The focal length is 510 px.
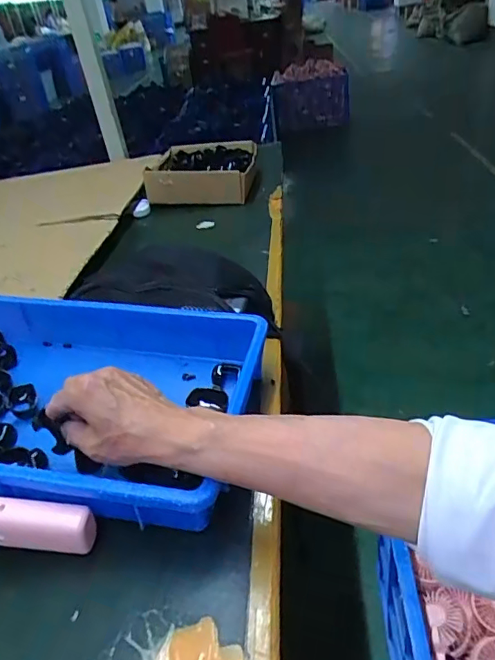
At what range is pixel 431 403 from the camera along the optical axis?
1537 mm

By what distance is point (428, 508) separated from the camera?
0.312 meters

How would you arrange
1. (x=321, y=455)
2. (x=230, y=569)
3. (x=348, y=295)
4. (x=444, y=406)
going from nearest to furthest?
1. (x=321, y=455)
2. (x=230, y=569)
3. (x=444, y=406)
4. (x=348, y=295)

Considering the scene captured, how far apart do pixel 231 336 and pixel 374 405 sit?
1078 millimetres

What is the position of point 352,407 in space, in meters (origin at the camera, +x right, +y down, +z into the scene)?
(0.322, 0.235, 1.548)

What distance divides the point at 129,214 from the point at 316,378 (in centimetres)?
78.6

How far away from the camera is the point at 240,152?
103.1 cm

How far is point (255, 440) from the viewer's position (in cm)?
36.3

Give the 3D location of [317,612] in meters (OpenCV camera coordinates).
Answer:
(0.142, 0.570, 1.025)

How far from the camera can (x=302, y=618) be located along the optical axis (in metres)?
1.022

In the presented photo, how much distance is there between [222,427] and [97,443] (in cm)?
10.1

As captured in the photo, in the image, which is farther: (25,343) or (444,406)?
(444,406)

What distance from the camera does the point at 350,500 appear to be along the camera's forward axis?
0.341 metres

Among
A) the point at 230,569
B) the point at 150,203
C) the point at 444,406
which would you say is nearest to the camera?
the point at 230,569

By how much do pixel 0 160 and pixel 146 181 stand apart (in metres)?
1.916

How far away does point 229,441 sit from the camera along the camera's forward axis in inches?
14.39

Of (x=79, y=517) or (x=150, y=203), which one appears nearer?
(x=79, y=517)

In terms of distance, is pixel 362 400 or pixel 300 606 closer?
pixel 300 606

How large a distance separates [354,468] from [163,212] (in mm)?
753

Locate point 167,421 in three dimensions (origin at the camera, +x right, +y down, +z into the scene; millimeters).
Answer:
(-61, 69, 385)

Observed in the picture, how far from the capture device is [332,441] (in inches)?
13.78

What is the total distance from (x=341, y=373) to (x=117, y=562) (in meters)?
1.214

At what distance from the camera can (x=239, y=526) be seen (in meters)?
0.411
